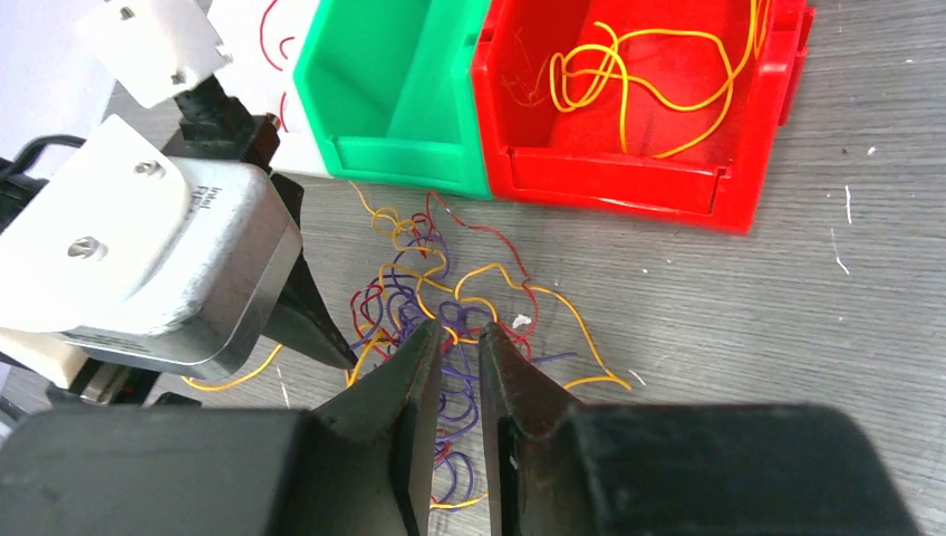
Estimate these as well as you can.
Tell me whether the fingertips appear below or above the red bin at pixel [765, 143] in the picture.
The fingertips appear below the red bin at pixel [765, 143] in the picture.
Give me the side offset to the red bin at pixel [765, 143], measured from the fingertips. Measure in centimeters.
I'd say 10.8 centimeters right.
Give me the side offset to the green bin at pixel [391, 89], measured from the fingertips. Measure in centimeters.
I'd say 4.8 centimeters left.
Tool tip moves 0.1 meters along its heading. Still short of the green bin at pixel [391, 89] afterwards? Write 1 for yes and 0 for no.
1
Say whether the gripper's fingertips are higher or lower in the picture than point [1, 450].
The gripper's fingertips are higher in the picture.
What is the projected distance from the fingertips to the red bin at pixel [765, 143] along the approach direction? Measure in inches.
Around 2.4 inches forward.
